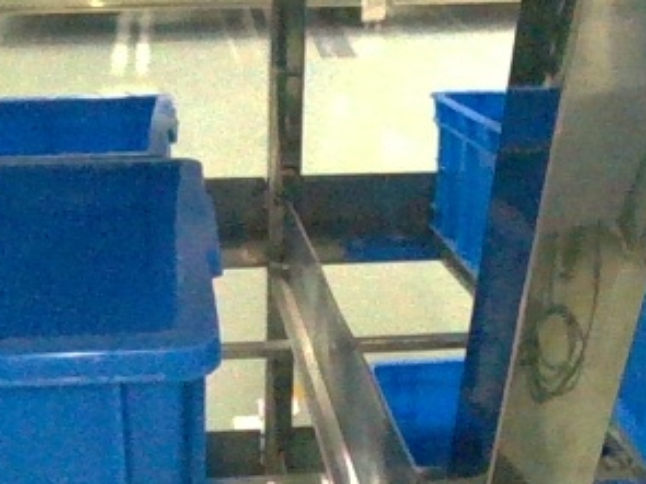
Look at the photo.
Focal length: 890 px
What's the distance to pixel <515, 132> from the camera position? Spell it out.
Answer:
ten inches
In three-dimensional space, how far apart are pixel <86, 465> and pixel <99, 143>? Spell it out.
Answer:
twenty-four inches
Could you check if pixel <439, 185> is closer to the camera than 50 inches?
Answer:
yes
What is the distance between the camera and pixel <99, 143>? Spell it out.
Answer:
thirty-seven inches
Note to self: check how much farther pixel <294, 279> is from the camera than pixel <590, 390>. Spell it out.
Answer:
twenty-five inches
